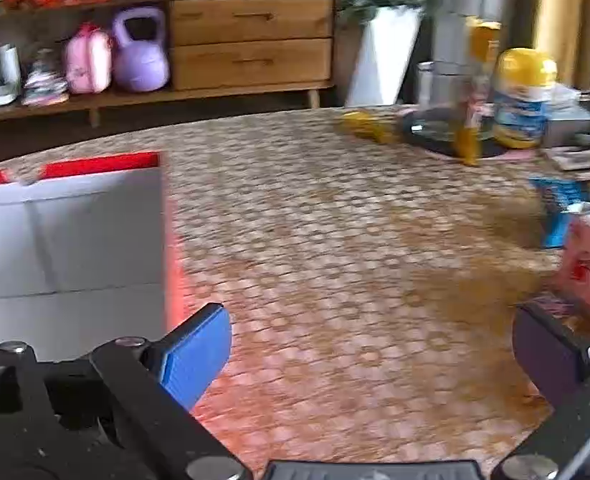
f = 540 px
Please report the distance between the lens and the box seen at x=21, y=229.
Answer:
34.4cm from the camera.
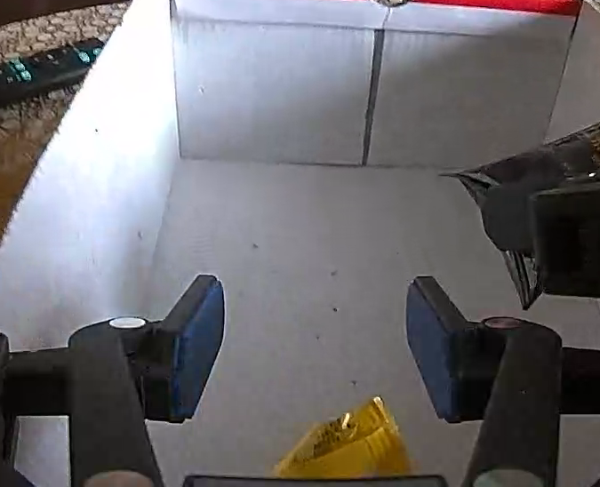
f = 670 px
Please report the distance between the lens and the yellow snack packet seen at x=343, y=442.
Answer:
17.9cm from the camera.
